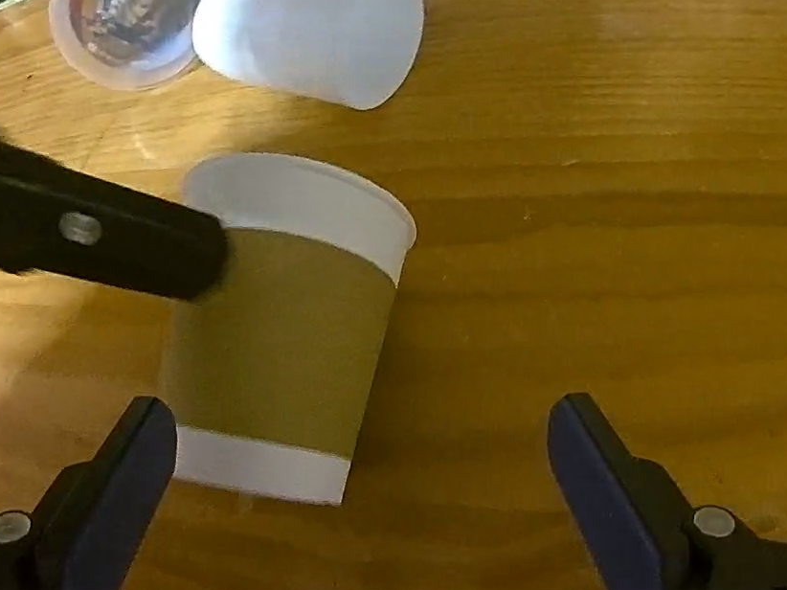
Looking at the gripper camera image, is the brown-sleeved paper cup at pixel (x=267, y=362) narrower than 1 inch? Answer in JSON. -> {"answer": false}
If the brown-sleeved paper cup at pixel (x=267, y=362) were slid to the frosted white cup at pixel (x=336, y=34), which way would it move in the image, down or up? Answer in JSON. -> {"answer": "up"}
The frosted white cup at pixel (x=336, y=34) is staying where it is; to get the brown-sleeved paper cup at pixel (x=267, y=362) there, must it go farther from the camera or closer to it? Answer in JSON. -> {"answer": "farther"}
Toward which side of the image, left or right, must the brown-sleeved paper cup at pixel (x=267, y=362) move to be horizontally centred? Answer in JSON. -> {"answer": "right"}
